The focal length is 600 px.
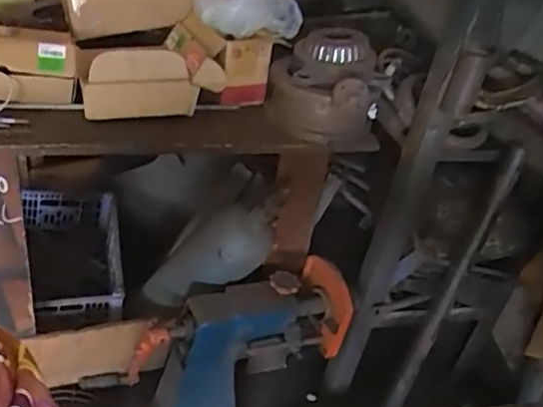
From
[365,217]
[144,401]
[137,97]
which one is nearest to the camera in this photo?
[137,97]

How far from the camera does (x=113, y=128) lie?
112.7 cm

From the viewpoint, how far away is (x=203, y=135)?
44.79 inches

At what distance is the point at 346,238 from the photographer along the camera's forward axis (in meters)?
1.64

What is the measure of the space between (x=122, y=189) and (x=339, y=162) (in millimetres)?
707

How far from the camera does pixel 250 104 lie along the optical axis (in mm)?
1265

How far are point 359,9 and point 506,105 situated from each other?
2.016ft

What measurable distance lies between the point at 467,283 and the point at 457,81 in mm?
528

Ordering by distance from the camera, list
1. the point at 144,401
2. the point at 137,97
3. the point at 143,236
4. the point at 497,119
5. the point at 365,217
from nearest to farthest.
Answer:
1. the point at 137,97
2. the point at 497,119
3. the point at 144,401
4. the point at 365,217
5. the point at 143,236

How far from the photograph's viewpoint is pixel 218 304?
4.269 feet

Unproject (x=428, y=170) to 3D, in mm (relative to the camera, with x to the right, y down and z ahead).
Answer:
(323, -70, 1303)

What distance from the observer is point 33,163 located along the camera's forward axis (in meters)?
1.92

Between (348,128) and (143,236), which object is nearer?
(348,128)

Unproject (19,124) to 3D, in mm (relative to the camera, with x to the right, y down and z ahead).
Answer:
(-449, -142, 1023)

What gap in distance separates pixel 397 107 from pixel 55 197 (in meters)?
0.98

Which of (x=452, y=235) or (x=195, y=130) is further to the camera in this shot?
(x=452, y=235)

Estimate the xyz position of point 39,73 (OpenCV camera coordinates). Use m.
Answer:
(-0.429, -0.242, 1.068)

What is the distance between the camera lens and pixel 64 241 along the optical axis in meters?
1.71

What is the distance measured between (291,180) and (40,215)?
2.699 ft

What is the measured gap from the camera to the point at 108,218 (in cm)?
169.8

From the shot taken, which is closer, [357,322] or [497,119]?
[497,119]

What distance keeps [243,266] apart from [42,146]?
1.629 ft

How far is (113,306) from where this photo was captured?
4.592ft
